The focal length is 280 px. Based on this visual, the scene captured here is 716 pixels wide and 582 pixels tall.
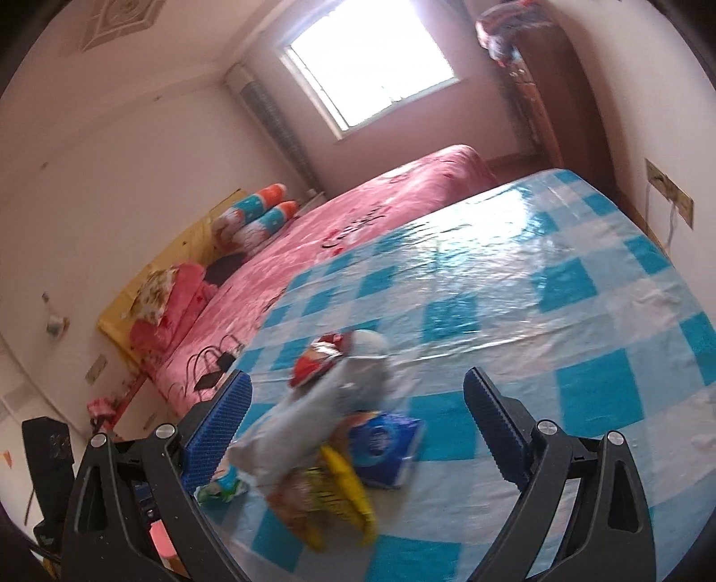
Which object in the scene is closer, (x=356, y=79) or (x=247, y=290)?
(x=247, y=290)

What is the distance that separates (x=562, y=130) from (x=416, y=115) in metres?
1.559

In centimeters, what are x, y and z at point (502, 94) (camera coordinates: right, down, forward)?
(119.1, -170.2, 162.1)

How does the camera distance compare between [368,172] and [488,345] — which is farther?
[368,172]

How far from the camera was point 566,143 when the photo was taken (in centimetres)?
93.1

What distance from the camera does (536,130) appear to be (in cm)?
146.5

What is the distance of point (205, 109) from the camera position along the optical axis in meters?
2.216

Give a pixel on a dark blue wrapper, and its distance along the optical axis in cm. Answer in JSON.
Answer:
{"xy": [385, 443], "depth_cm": 17.2}

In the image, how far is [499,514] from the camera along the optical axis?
0.103 meters

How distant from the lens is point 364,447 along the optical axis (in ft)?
0.581

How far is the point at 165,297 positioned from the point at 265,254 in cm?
75.3

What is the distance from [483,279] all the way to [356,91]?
9.385ft

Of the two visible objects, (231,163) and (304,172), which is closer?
(231,163)

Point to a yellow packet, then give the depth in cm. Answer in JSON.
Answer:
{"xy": [340, 493], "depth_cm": 13.0}

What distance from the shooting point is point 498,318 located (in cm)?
21.8

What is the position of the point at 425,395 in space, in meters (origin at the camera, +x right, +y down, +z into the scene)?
(0.051, 0.078, 0.204)

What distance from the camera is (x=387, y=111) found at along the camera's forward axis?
2191 mm

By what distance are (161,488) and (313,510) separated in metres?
0.119

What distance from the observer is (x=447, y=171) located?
103.1 cm
